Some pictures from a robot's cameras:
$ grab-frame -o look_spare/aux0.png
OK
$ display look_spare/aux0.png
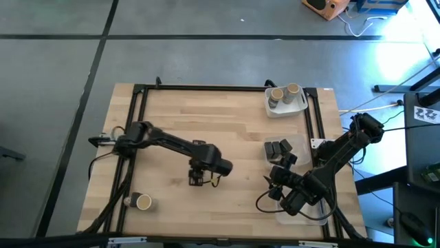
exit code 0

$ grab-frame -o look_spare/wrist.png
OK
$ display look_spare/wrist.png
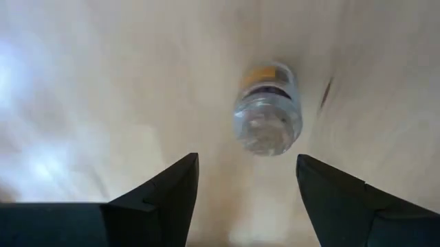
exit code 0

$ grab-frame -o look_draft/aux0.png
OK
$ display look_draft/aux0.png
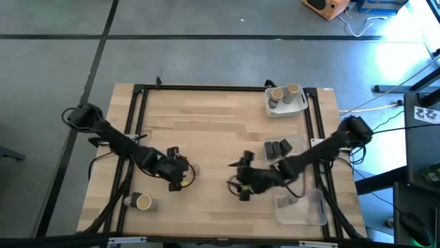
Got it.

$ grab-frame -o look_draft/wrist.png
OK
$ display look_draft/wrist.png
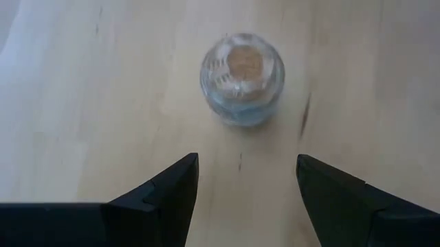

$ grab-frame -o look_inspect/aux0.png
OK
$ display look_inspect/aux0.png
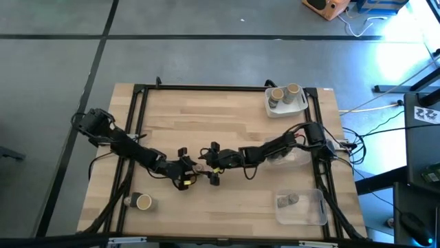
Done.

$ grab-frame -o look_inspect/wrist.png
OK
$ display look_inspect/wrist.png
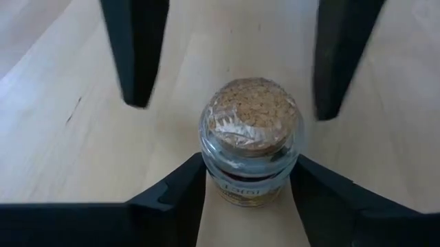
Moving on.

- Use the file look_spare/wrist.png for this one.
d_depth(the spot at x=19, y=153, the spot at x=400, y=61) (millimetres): 132
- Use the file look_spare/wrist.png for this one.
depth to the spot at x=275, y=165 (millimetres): 207
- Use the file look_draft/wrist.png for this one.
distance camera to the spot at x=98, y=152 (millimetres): 155
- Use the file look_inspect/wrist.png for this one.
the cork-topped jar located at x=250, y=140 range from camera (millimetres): 70
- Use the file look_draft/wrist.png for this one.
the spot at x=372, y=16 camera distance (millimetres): 152
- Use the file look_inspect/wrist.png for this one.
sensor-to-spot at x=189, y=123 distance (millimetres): 141
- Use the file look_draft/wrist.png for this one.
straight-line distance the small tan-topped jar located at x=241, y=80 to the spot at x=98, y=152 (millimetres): 114
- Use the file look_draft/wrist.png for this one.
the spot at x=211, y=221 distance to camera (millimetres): 141
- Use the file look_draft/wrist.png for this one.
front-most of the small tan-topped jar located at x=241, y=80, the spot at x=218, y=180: small tan-topped jar located at x=241, y=80
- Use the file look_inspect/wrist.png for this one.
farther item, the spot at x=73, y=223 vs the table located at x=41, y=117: table located at x=41, y=117
